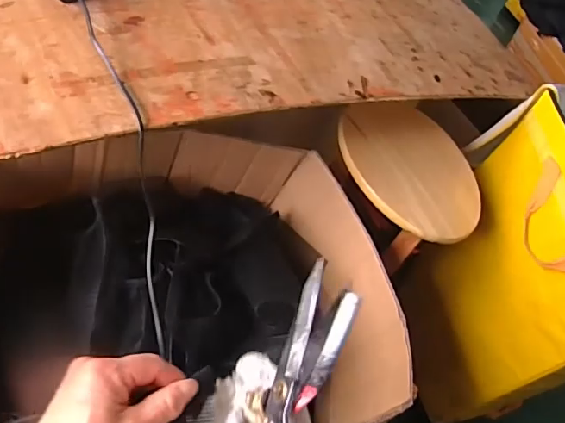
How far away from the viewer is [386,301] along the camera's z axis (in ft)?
2.34

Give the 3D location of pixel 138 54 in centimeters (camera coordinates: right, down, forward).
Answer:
(-15.0, -18.4, 58.1)

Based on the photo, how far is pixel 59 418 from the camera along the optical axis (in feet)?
0.92

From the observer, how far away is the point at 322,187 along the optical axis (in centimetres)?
80.0

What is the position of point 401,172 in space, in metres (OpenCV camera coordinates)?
(0.200, -0.069, 0.865)

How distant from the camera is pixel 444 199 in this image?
2.898 feet

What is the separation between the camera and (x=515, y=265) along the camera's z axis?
976 millimetres

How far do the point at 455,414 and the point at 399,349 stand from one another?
65.6 cm

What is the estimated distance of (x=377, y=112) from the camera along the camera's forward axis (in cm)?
92.0

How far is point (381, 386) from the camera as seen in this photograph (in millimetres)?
699

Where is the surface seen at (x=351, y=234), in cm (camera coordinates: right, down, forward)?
(10.0, 3.0, 77.1)

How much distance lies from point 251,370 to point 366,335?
426 millimetres

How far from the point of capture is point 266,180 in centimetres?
85.6

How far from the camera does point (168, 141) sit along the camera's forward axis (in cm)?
75.2
